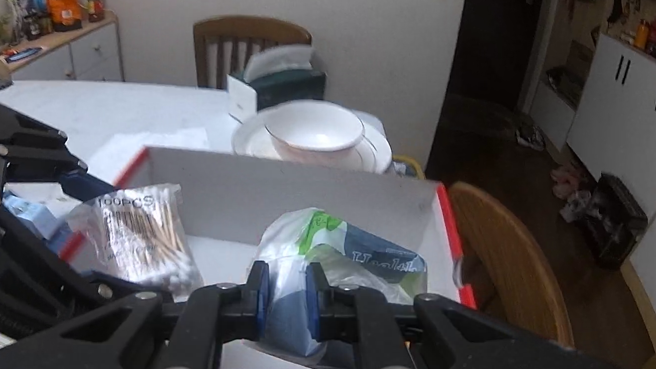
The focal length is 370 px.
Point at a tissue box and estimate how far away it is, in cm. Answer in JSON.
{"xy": [267, 91], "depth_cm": 55.8}
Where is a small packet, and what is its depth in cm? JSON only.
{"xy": [134, 228], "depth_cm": 19.4}
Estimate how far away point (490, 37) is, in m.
2.44
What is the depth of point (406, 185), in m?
0.32
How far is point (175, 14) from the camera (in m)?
1.26
